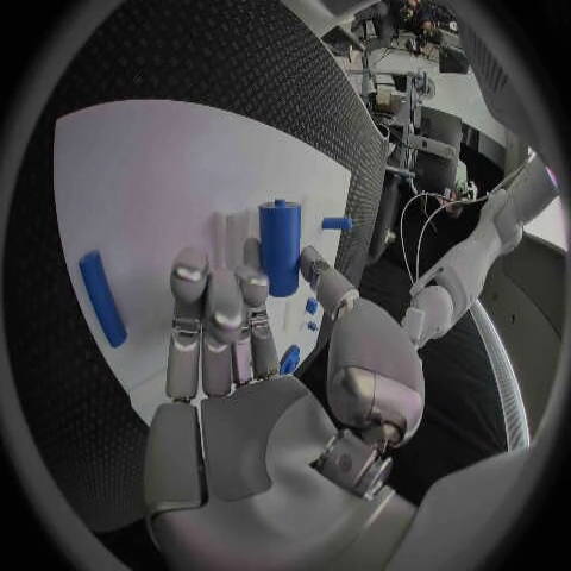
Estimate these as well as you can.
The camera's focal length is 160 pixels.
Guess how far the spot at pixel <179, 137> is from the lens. around 7.7 cm
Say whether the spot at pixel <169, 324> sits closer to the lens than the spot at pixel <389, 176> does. yes
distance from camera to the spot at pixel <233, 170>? around 11.6 cm
